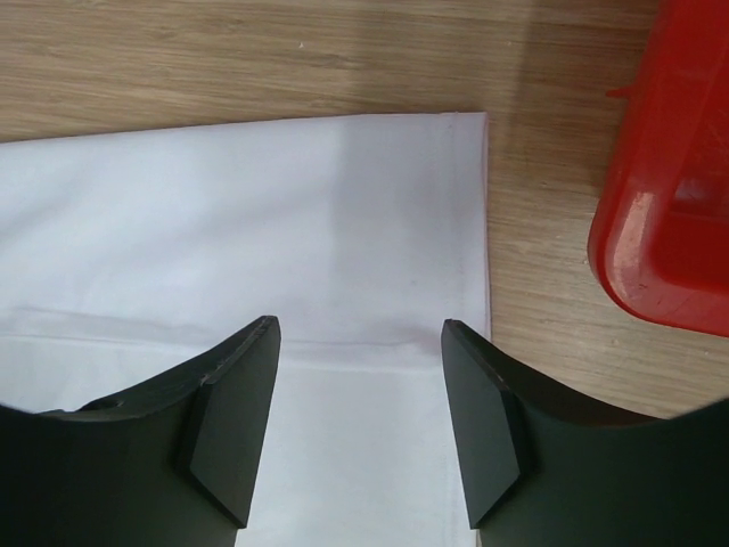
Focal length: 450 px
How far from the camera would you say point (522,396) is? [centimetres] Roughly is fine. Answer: approx. 8cm
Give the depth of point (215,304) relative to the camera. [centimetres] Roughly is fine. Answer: approx. 25cm
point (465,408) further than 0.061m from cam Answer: yep
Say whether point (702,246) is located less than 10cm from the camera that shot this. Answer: nope
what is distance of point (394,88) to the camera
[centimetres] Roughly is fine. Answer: approx. 19cm
